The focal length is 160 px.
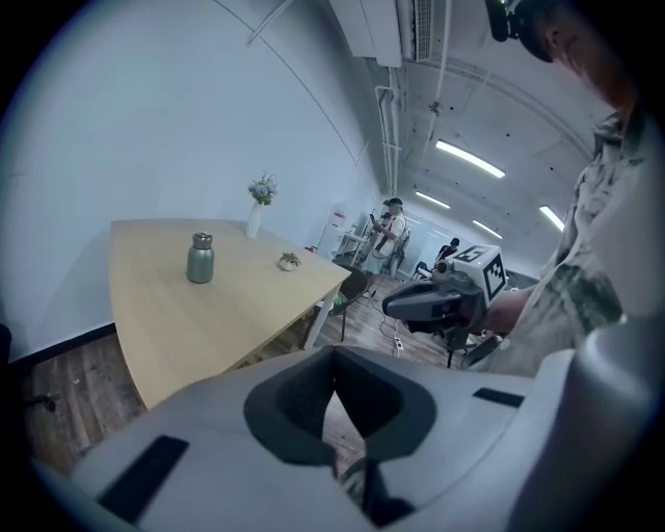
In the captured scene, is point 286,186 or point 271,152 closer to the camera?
point 271,152

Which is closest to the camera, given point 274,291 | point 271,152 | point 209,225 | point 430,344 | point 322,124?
point 274,291

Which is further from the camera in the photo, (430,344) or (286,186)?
(430,344)

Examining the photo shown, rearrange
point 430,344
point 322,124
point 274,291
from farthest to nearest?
1. point 430,344
2. point 322,124
3. point 274,291

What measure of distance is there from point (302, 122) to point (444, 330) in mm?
2041

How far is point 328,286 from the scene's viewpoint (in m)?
0.720

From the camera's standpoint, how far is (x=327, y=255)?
3172mm

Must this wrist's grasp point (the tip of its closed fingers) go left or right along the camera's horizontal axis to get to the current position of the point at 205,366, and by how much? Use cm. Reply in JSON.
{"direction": "left", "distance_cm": 24.1}

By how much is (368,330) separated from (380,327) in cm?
26.9

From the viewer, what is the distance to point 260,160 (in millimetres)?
1156

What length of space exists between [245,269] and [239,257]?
0.113 meters

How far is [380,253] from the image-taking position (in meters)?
2.523

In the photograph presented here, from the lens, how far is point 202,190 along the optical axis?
2.752 feet

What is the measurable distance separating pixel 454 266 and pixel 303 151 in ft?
6.497

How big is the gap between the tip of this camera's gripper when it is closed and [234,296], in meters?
0.420

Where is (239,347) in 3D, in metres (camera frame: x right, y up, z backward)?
(-0.198, -0.172, -0.282)

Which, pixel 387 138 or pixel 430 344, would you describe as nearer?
pixel 430 344

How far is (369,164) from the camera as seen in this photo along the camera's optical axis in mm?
3616

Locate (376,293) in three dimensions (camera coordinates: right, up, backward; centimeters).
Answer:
(91.7, -56.3, -319.0)

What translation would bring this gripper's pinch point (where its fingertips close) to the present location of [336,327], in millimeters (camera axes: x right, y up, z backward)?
(30, -646, -1610)

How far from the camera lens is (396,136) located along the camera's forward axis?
2.366 m

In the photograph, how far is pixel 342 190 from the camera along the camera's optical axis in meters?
2.986

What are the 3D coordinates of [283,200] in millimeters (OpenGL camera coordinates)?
(-572, 771, -1683)

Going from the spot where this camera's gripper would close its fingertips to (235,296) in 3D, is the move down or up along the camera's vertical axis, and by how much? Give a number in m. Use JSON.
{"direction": "down", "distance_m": 0.034}

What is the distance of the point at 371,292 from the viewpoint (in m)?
3.158

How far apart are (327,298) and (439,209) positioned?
631.6 cm

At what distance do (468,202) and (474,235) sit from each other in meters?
1.347
